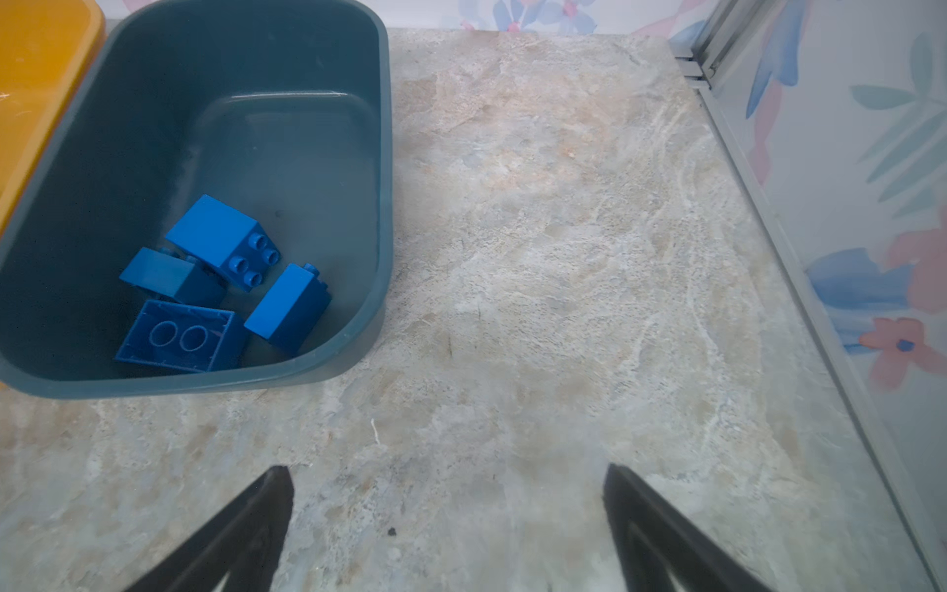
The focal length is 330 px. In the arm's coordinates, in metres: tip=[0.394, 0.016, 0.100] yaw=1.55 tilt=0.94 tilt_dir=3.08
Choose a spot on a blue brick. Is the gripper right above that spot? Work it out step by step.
Blue brick: pixel (215, 233)
Going straight down, the gripper lands at: (436, 480)
Error right in the image ≈ -0.123 m
Error up in the image ≈ 0.114 m
Image right, in the arm's axes = (cos(yaw), sin(yaw)) = (cos(1.55), sin(1.55)) = (0.021, 1.000)
Image up, in the arm's axes = (-sin(yaw), cos(yaw)) = (-1.000, 0.021)
Move = error right * image right + error up * image up = -0.123 * (0.021, 1.000) + 0.114 * (-1.000, 0.021) = (-0.117, -0.121) m
New position = tip + move = (0.394, 0.016) + (-0.117, -0.121) = (0.277, -0.105) m
Length of the move = sqrt((-0.117)^2 + (-0.121)^2) = 0.168 m
Lined up (within 0.02 m)? 0.168 >= 0.02, so no
